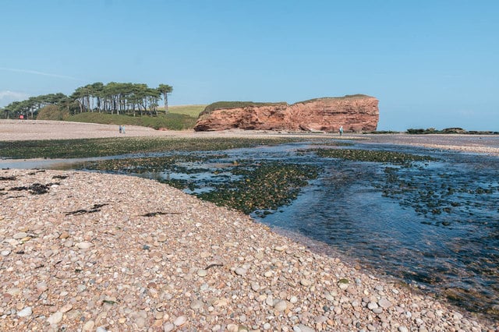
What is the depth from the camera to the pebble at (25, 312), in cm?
551.8
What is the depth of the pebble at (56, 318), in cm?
543.8
